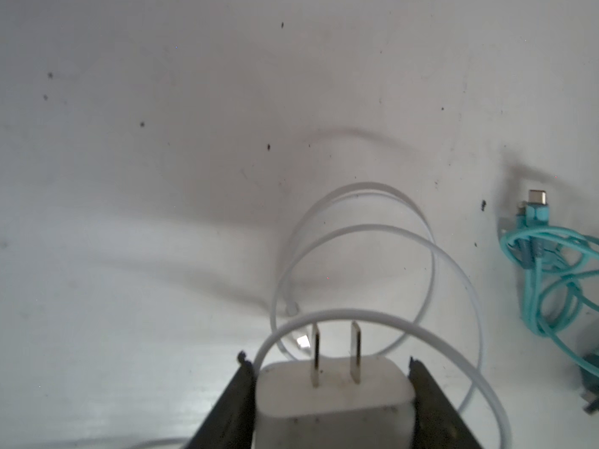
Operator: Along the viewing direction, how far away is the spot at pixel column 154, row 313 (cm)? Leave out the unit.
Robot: 14.5
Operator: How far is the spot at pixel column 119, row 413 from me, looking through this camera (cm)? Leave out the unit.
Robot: 14.9
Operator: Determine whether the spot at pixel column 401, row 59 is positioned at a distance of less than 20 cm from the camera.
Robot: yes
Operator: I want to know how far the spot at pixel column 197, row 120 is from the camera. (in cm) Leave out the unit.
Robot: 13.7
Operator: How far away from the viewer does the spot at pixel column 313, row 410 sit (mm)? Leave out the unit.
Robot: 76
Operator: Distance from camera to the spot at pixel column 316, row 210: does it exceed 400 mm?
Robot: no
